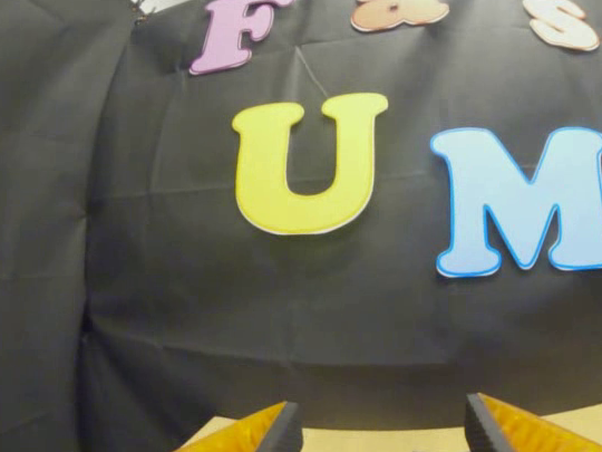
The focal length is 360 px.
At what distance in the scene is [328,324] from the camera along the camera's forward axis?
2.358 ft

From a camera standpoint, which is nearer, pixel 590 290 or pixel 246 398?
pixel 590 290

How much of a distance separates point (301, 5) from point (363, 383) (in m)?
1.203

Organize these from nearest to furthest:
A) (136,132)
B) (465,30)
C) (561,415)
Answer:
1. (561,415)
2. (465,30)
3. (136,132)

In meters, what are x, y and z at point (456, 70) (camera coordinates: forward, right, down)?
(0.737, 0.357, -0.441)

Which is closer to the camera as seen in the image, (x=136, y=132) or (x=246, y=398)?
(x=246, y=398)

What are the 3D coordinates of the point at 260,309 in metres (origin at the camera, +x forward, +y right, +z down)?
(0.768, -0.095, 0.207)

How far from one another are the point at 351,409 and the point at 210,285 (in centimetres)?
45.4

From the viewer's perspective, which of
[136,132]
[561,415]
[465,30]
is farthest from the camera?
[136,132]

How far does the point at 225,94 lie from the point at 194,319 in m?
0.670

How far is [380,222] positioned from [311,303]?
0.788 feet

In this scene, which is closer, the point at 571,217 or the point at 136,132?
the point at 571,217

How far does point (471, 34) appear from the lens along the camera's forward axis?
743 millimetres

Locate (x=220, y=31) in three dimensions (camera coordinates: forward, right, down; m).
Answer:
(1.002, -0.305, -0.719)

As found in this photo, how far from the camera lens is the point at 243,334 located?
77.3 centimetres

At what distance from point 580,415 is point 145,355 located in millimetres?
1113

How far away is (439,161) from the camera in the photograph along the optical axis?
70.4 centimetres

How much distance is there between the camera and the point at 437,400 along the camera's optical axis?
0.640m

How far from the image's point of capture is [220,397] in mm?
783

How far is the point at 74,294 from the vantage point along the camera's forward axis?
35.97 inches

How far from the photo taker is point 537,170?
62.6 centimetres

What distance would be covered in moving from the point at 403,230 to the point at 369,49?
0.556 m

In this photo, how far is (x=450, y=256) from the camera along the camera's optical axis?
0.660m
